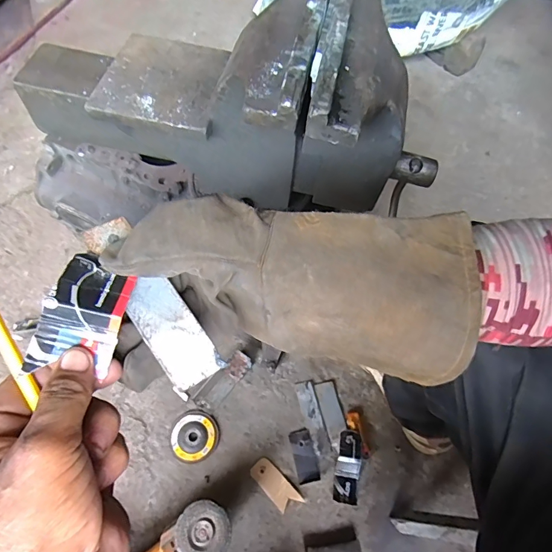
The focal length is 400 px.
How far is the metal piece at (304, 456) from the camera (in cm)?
70.4
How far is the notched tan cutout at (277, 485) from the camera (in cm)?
68.0
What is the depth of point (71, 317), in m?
0.229
